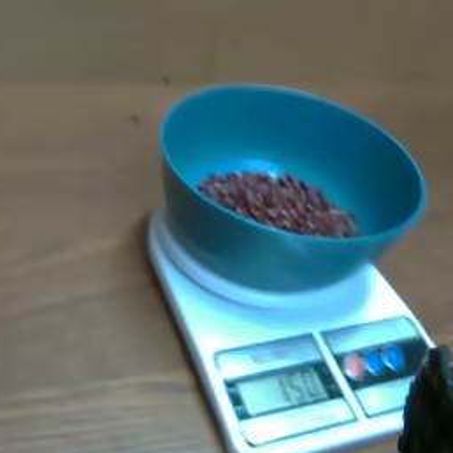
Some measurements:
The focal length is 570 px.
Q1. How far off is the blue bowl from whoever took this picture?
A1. Approximately 0.433 m

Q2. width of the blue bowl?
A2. Approximately 0.162 m

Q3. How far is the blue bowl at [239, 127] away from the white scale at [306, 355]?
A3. Approximately 0.175 m

